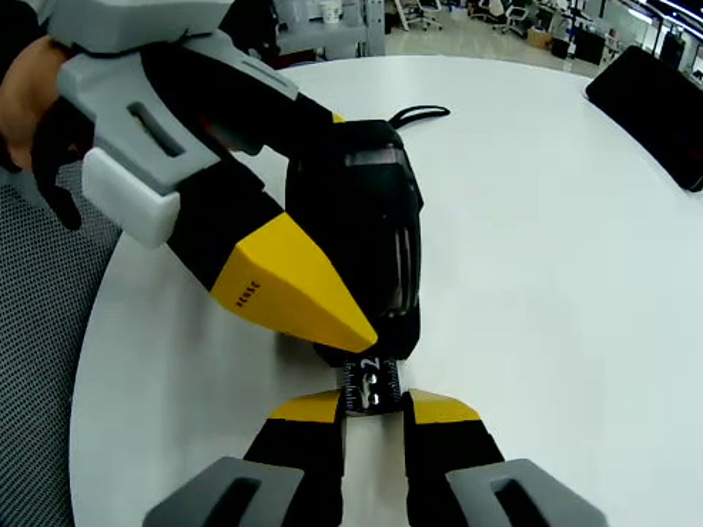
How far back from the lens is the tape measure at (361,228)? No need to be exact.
3 in.
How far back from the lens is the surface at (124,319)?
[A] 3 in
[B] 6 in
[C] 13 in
B
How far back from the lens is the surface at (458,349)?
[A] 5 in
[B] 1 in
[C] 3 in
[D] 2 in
A
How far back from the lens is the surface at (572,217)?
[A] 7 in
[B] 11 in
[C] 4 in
A
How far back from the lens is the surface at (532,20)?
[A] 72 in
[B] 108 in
B
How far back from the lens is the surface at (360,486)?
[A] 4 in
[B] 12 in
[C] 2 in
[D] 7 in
A
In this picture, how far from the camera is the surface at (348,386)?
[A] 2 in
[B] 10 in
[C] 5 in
C
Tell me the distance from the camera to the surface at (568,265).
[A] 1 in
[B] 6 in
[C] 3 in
B
